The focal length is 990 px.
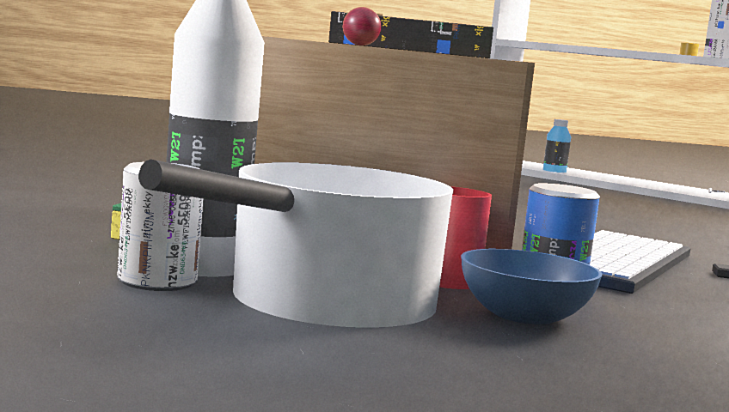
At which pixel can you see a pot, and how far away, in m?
(327,239), 0.836 m

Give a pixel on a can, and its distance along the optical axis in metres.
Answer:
(560, 221), 1.028 metres

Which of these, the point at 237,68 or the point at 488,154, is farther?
the point at 488,154

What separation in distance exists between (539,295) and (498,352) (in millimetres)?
85

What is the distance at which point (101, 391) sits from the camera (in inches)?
25.44

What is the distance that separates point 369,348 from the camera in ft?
2.62

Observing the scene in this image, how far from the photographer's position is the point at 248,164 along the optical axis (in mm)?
984

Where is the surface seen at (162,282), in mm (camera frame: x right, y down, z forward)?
(-184, 70, 901)

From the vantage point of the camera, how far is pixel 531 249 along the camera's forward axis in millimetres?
1049

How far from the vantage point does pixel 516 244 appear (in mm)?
1314

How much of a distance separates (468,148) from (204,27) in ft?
1.03

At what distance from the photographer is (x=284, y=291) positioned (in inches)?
33.65

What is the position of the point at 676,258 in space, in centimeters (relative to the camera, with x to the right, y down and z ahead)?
(39.8, 6.8, 126.5)

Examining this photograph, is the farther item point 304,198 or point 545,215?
point 545,215

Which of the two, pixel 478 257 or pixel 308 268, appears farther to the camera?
pixel 478 257

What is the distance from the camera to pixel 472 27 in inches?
45.34

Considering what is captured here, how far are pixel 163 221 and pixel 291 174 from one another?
16.3 centimetres

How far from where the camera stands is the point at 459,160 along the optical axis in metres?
1.08

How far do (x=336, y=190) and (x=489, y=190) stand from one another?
0.570ft

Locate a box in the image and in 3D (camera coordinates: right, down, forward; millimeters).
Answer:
[423,36], at (69, -198, 1156)

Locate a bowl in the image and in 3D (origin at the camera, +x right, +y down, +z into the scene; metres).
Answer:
[529,292], at (0.146, 0.077, 0.880)
